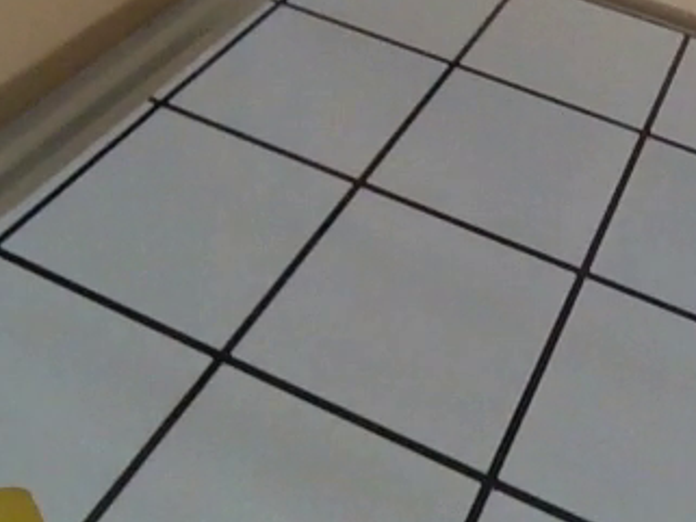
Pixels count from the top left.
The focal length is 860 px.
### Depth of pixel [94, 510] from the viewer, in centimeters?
26.4 cm

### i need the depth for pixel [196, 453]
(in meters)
0.277 m

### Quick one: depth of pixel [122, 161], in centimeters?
36.4 cm

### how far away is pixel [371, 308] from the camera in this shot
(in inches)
12.5 in

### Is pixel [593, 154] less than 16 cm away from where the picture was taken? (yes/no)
No

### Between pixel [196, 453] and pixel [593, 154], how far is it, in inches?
8.5 in

